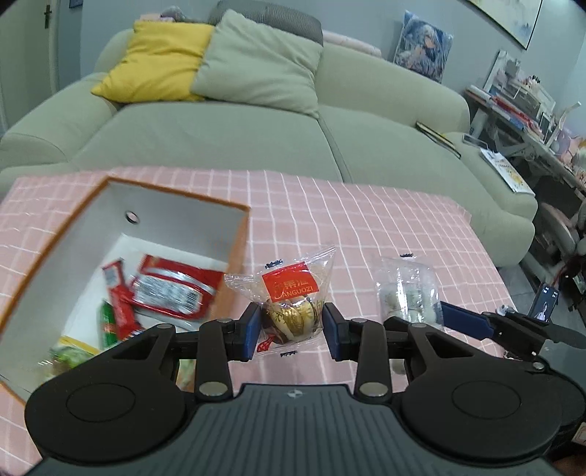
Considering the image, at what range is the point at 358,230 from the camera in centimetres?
51.7

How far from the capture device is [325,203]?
0.558m

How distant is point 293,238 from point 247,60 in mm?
711

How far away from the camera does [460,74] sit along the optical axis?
1187mm

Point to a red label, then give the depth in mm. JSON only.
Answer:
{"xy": [291, 292], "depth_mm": 143}

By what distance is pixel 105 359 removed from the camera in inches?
2.50

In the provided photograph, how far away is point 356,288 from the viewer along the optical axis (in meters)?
0.422

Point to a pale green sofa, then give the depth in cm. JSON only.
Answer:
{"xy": [227, 134], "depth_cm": 66.3}

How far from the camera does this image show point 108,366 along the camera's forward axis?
60 mm

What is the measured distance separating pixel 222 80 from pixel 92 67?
946mm

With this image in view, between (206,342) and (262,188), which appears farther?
(262,188)

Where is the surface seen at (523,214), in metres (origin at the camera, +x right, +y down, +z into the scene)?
(1.022, -0.138, 0.889)

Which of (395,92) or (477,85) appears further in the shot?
(477,85)

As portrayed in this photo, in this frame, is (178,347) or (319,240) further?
(319,240)

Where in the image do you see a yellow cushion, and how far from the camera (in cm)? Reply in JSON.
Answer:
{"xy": [158, 62], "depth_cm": 70.6}

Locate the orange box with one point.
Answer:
(239, 253)

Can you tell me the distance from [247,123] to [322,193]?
340 mm

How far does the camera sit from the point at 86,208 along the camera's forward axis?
271 mm

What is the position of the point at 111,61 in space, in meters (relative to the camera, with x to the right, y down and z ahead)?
(-0.778, -0.781, 0.763)

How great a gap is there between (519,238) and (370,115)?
34.01 inches

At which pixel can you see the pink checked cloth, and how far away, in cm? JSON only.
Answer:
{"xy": [385, 227], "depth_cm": 55.0}

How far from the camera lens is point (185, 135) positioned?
627mm
